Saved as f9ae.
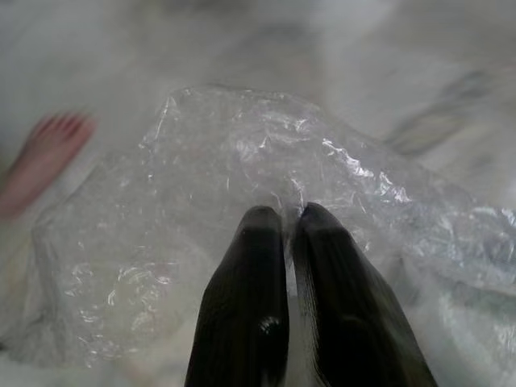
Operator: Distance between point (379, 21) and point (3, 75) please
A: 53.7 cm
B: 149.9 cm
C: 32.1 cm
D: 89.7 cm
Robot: D
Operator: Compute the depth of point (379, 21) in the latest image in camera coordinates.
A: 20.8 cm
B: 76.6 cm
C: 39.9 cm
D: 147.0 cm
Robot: B
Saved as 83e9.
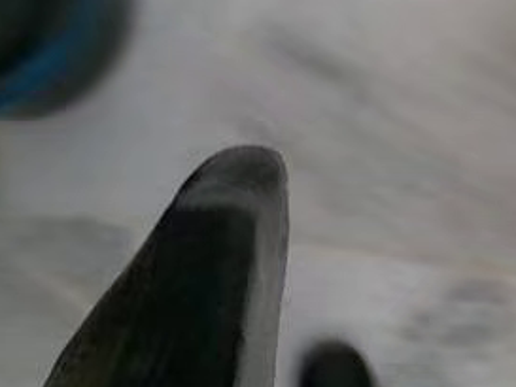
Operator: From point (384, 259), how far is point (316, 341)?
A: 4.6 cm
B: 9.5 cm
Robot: B
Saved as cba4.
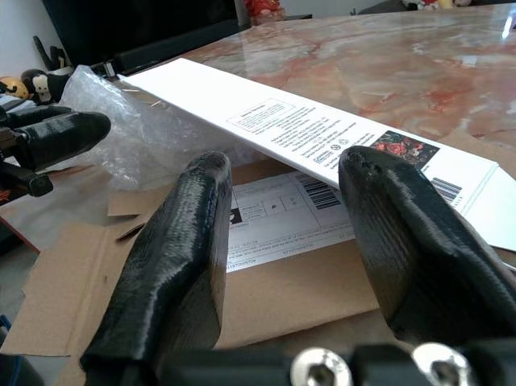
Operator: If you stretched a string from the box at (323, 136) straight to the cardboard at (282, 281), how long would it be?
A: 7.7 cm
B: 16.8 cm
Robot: A
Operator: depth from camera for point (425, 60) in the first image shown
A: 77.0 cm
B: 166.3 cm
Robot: A
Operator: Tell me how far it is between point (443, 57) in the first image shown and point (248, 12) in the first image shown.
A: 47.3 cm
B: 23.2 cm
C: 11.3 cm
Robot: A
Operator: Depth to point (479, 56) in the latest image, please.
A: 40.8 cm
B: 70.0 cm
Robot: A
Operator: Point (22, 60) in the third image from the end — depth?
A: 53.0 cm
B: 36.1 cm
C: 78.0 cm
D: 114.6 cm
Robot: C
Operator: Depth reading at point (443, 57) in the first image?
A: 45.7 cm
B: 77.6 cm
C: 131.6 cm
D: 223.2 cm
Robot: B
